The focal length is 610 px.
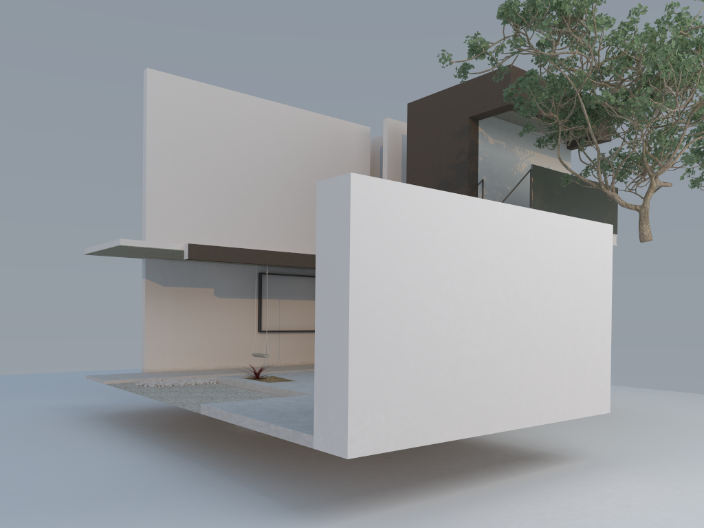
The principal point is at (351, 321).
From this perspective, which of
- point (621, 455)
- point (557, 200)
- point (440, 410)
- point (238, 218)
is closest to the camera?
point (440, 410)

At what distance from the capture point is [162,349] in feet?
38.7

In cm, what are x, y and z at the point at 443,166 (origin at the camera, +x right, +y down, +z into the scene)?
(187, -320, 1249)

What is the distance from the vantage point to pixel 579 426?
10.2m

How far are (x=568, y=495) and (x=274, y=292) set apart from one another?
848cm

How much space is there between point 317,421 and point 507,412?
2.17 metres

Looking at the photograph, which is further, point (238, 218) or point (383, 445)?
point (238, 218)

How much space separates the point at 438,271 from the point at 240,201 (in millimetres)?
8105

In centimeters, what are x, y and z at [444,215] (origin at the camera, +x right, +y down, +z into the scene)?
(87, -99, 569)

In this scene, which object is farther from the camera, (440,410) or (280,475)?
(280,475)

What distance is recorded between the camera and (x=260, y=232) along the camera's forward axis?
13.1 metres

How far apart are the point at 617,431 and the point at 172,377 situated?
7593mm

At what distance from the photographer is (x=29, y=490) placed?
6.20m

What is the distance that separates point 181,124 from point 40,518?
8715mm

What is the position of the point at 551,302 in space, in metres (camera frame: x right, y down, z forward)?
(2.23, -0.21, 6.79)

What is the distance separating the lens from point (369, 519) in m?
5.44

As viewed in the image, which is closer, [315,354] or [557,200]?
[315,354]

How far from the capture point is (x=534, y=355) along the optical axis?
661 centimetres

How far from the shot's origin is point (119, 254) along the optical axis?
35.5ft

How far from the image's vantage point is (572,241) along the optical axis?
704cm

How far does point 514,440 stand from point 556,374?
245 centimetres

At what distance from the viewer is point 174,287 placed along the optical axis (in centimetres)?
1193

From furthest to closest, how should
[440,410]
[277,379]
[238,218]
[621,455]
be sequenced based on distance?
[238,218] > [277,379] > [621,455] > [440,410]
